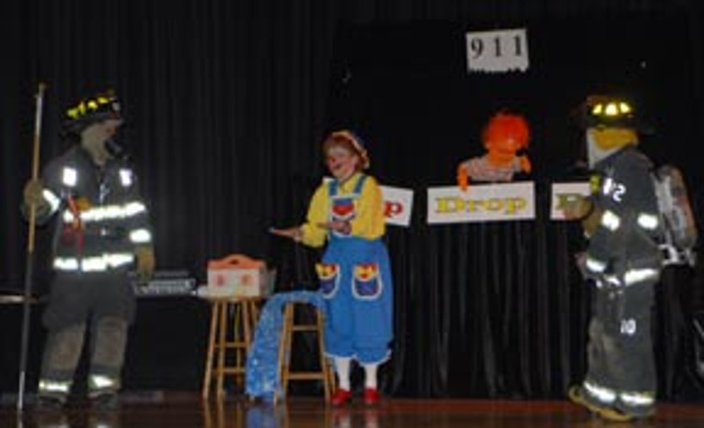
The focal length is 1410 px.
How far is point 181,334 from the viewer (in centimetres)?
834

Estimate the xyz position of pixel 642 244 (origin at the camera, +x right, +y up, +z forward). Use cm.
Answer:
(118, -12, 575)

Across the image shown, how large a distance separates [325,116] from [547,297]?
1.76 metres

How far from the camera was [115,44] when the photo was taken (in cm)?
905

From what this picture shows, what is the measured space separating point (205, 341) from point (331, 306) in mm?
1485

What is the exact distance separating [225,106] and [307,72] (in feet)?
1.88

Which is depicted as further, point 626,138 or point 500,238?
point 500,238

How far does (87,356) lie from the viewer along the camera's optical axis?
819cm

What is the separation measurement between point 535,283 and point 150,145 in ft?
9.43

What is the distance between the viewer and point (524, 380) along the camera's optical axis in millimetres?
7371

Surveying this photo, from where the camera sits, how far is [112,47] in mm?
9055

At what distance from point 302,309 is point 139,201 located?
1.29 metres

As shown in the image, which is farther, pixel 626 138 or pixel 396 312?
pixel 396 312

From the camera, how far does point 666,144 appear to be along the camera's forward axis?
746 centimetres

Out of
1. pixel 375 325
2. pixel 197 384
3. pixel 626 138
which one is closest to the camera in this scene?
pixel 626 138

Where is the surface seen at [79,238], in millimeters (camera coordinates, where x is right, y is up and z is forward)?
(-1301, -118, 6742)

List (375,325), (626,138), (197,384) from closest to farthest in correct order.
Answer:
(626,138) < (375,325) < (197,384)

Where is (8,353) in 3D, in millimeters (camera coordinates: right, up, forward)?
(-1980, -804, 8148)

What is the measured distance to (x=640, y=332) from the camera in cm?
568

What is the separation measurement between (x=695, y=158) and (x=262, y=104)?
2797 mm

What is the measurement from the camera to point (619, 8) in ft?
27.3

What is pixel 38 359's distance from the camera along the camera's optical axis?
26.9 ft

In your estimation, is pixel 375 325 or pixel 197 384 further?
pixel 197 384
